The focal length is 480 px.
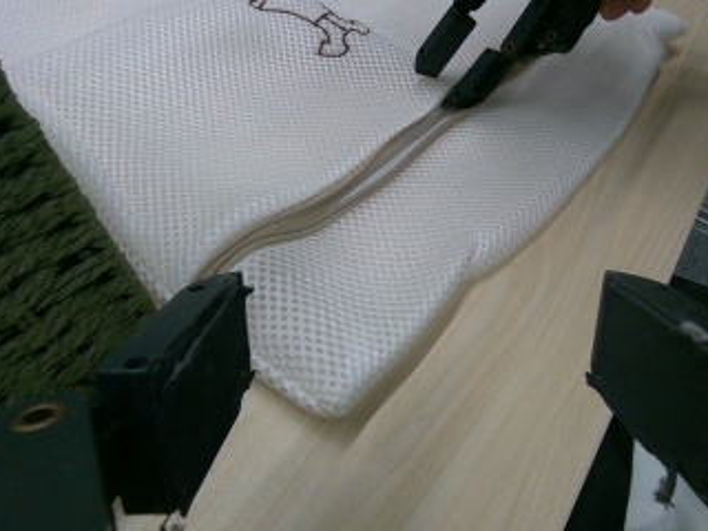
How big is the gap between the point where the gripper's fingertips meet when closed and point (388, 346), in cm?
8.0

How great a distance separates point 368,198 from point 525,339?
0.331ft

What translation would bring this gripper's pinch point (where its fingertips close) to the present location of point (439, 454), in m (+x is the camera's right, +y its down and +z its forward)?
(0.013, 0.060, 0.056)

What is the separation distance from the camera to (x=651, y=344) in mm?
76

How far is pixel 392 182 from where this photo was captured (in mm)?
248

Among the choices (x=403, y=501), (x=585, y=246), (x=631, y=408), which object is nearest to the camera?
(x=631, y=408)

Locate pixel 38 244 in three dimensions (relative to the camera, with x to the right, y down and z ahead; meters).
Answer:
(-0.087, -0.006, 0.138)

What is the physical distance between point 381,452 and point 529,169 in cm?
17.4

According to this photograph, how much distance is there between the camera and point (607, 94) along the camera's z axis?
0.995 feet

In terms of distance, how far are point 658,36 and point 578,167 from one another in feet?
0.537

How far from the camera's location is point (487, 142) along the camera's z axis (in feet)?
0.887

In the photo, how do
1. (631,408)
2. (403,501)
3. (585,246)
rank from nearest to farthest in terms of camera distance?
(631,408) → (403,501) → (585,246)

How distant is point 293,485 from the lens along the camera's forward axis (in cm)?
16.2

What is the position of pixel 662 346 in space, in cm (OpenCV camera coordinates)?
(5.0, 1.3, 7.4)

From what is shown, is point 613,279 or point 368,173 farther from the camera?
point 368,173

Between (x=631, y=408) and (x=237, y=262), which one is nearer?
(x=631, y=408)

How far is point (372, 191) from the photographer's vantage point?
24.3 cm

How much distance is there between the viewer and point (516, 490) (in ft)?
0.533

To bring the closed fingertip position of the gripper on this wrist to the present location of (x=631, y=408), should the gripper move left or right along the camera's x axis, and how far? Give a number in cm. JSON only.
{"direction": "right", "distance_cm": 3.2}

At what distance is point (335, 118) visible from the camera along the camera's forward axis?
273 millimetres

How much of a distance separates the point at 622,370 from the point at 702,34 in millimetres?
434

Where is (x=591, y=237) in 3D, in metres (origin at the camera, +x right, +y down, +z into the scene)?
(0.120, -0.014, 0.235)

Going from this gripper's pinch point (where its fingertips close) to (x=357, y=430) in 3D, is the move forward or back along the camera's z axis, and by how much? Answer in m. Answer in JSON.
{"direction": "forward", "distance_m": 0.061}

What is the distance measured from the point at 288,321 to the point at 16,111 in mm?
111

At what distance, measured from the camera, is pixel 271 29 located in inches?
12.03

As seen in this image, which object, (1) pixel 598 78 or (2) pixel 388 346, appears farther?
(1) pixel 598 78

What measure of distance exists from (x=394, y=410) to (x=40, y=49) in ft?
1.014
